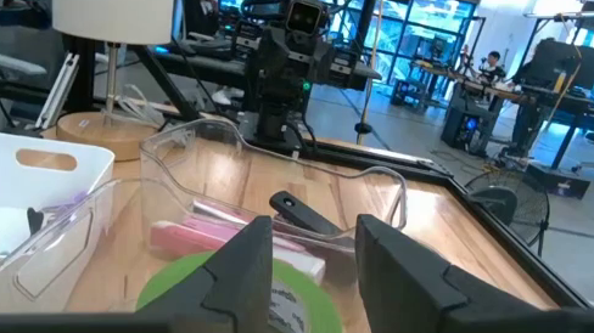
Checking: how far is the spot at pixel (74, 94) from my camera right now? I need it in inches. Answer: That's 27.9 in.
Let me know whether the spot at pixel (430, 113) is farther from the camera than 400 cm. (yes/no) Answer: yes
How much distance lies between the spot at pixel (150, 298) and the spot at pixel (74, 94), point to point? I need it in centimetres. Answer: I'd say 62.7 cm.
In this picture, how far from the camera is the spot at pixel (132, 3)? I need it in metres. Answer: The camera is 0.494 m from the spot at pixel (132, 3).
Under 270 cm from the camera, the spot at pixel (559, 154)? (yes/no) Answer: no
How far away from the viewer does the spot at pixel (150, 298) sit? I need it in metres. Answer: 0.218 m.
